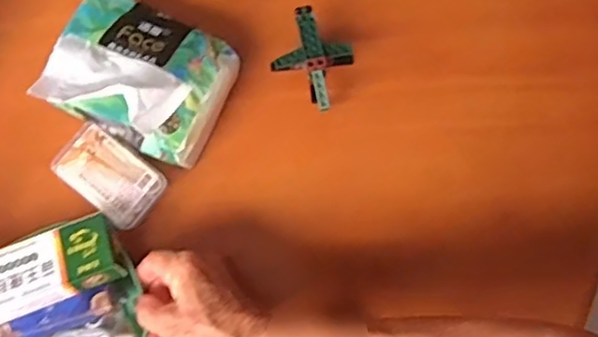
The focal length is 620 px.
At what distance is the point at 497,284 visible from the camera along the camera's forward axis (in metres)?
0.525

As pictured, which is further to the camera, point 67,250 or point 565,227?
point 565,227

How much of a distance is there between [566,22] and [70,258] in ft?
1.484

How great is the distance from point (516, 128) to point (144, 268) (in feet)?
1.063

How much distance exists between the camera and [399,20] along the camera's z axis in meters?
0.547

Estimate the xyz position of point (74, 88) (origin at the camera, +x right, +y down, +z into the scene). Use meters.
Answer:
(-0.169, -0.061, 0.468)

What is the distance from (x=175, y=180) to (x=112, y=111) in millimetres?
77

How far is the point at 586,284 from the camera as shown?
1.668 ft

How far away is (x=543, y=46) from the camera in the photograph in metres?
0.538

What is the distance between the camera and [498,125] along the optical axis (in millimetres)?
530

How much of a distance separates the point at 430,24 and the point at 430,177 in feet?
0.448

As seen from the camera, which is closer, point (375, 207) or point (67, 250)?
point (67, 250)

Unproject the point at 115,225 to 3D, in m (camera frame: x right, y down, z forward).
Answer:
(-0.144, 0.044, 0.497)

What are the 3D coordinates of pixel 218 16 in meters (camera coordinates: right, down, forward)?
(-0.072, -0.137, 0.554)

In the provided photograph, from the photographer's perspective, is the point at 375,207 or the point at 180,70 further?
the point at 375,207

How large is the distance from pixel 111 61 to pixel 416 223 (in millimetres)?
284

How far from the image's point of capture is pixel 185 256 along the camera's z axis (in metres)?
0.456

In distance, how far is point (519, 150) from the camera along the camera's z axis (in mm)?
524

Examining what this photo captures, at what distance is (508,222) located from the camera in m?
0.526

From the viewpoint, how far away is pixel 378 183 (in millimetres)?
540

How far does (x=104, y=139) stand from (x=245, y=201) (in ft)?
0.413
